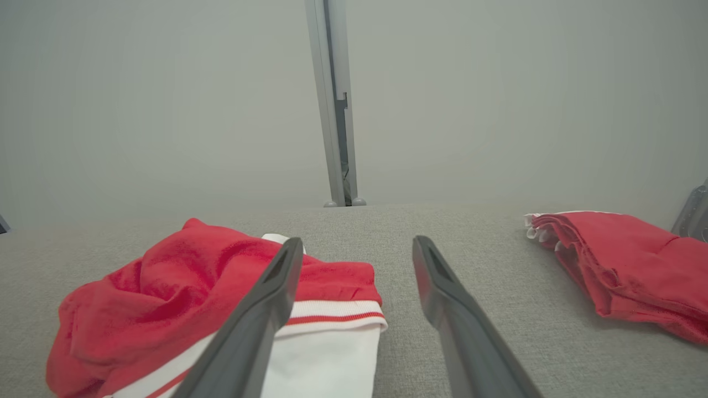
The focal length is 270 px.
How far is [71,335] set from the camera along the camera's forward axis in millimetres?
164

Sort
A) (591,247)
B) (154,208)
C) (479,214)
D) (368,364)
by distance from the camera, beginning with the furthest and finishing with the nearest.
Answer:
(154,208) → (479,214) → (591,247) → (368,364)

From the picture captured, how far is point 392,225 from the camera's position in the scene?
34.5 cm

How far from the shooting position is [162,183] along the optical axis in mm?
678

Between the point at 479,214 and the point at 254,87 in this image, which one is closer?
the point at 479,214

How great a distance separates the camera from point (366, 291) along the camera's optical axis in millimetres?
158

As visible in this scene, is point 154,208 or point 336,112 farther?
point 154,208

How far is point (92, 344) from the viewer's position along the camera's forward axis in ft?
0.438

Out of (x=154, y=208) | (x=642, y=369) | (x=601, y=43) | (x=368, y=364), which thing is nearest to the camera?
(x=368, y=364)

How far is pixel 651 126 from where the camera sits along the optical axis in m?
0.584

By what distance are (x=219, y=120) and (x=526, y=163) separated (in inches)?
28.43

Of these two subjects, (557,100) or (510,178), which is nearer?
(557,100)

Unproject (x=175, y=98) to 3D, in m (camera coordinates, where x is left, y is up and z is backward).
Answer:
(0.388, 0.269, -0.584)

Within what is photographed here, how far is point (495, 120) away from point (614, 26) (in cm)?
27.1

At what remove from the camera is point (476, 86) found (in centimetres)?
57.2

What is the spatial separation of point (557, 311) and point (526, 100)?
544 millimetres

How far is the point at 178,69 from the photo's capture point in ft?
1.829

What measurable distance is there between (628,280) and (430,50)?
1.749 feet

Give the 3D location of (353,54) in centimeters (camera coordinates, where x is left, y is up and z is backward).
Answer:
(0.0, 34.5, -55.6)

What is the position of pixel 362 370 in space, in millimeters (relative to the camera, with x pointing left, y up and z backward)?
(-4, -69, -125)

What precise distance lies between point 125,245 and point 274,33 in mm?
465

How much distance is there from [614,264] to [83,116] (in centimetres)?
93.8

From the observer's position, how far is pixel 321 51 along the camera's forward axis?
55.0 cm
